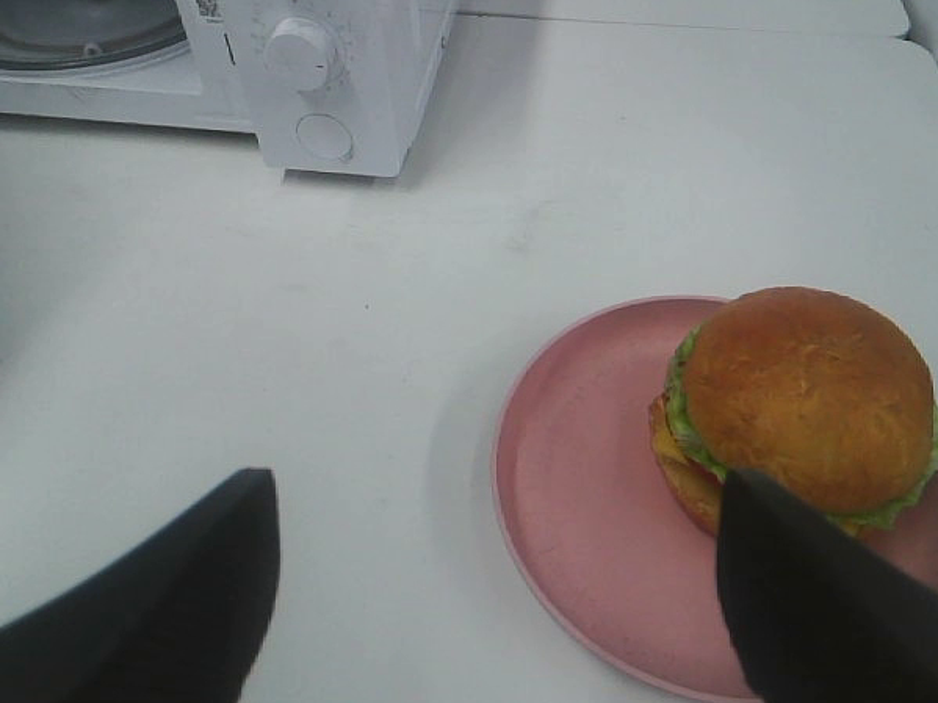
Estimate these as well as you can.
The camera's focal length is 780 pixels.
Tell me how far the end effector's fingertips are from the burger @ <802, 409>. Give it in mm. 221 millimetres.
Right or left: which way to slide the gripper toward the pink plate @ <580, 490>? Right.
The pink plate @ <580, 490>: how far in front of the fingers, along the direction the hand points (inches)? 8.9 inches.
